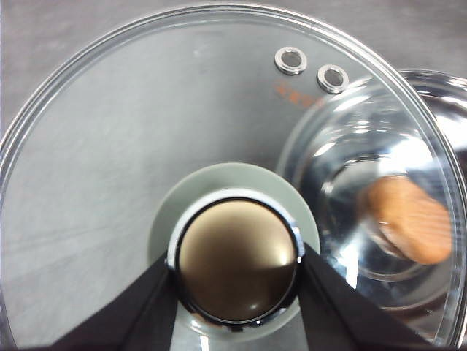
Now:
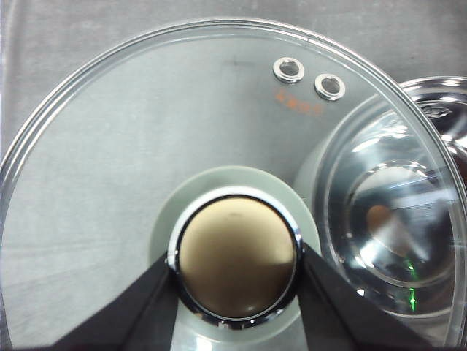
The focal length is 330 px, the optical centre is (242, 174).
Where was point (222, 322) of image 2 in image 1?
moved
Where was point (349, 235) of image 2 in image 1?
[327, 232]
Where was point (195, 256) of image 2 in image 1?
moved
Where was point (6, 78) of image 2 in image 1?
out of view
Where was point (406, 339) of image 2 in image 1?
on the gripper
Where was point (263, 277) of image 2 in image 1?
moved
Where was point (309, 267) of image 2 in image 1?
on the gripper
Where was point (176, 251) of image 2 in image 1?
moved
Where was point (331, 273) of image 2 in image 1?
on the gripper
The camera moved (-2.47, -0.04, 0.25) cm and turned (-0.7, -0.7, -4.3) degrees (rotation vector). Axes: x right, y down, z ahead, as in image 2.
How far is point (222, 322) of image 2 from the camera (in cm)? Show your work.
Same point in image 1: it moved, so can't triangulate
Depth by eye ≈ 10.3 cm
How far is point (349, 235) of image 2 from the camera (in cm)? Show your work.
Same point in image 1: (327, 232)
Lens distortion: small
With the camera's turn undone = (327, 232) rotated by (0.7, 0.7, 4.3) degrees = (327, 234)
Shift in x = 327 − 349 = -22 px
Pixels from centre = 327 − 242 = 85 px
Depth = (focal length × move right − pixels from centre × move ahead) / shift = (330 × (-2.47) − 85 × 0.25) / (-22) = (-815.1 − 21.25) / (-22) = -836.35 / (-22) = 38.0 cm
